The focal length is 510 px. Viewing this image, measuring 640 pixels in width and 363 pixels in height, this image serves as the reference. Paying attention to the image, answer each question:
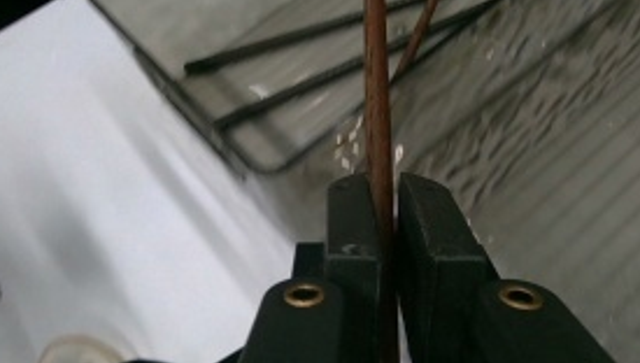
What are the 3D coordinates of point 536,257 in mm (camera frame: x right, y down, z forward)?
(92, 32, 213)

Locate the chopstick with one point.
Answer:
(373,38)

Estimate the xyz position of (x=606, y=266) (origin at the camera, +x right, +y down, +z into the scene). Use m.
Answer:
(0.118, 0.035, 0.205)

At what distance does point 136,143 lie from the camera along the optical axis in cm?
29.1

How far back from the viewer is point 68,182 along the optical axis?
11.23 inches

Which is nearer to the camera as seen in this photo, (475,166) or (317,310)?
(317,310)

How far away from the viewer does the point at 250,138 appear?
0.903 feet

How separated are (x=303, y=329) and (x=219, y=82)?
25.8 centimetres

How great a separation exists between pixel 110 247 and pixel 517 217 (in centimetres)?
19.7

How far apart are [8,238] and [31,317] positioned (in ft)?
0.17

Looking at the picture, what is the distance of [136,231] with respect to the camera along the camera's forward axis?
0.26 m

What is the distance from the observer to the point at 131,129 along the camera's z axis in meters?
0.30

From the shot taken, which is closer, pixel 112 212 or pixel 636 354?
pixel 636 354

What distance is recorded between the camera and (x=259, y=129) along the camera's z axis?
27.7 centimetres

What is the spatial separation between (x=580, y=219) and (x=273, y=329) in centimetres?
19.5

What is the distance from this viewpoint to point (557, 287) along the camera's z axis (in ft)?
0.67

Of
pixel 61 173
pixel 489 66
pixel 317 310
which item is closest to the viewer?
pixel 317 310

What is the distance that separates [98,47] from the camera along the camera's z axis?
1.121 feet
